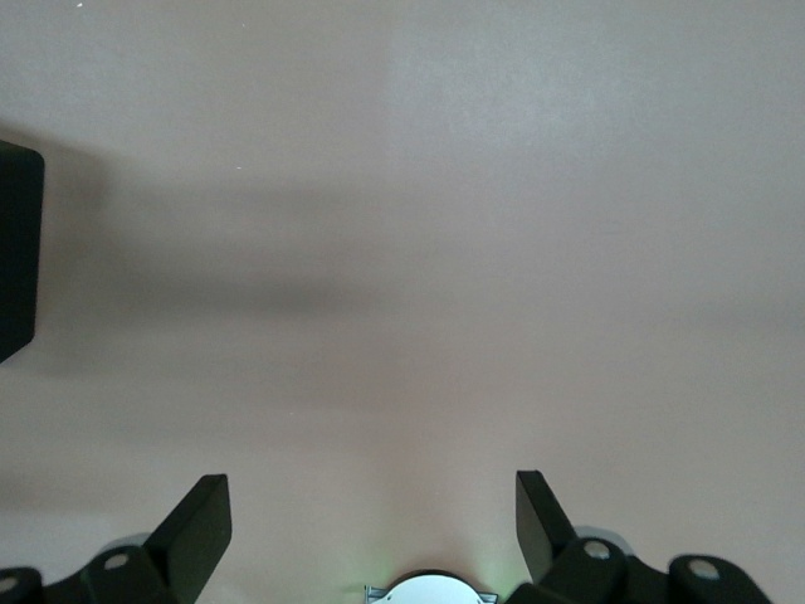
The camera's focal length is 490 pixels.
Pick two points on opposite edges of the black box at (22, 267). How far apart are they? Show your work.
Real size ≈ 21.6 cm
Edge pixels: (22, 147), (22, 346)
Apparent size = 346 - 147 = 199 px
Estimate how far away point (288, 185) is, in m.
0.501
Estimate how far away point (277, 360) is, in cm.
56.4
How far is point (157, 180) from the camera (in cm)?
49.9
